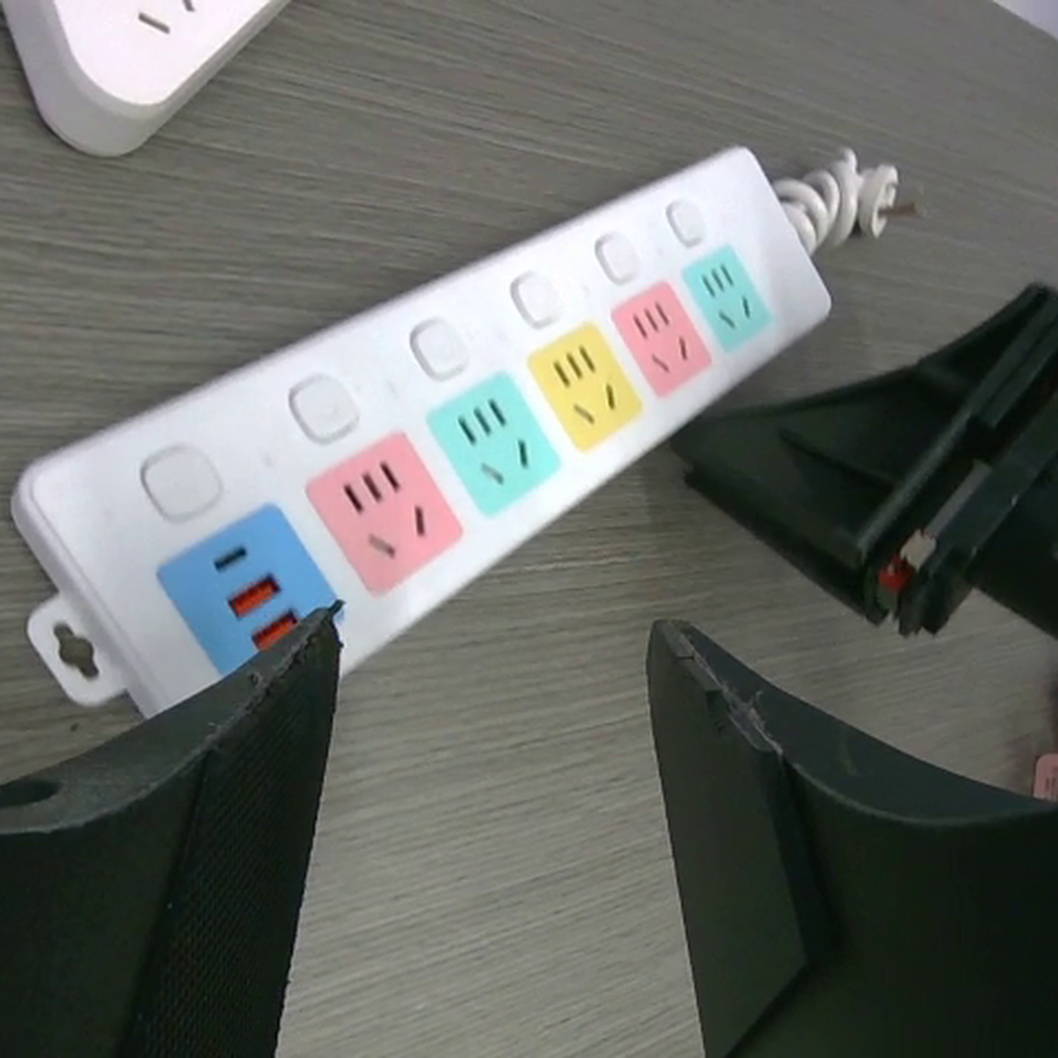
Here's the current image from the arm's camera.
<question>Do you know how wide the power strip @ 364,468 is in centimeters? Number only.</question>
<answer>7.7</answer>
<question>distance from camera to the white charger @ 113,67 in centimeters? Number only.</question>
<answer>21.1</answer>
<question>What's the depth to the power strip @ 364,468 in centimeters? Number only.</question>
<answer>22.9</answer>
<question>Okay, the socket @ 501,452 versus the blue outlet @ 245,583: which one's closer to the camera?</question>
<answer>blue outlet</answer>
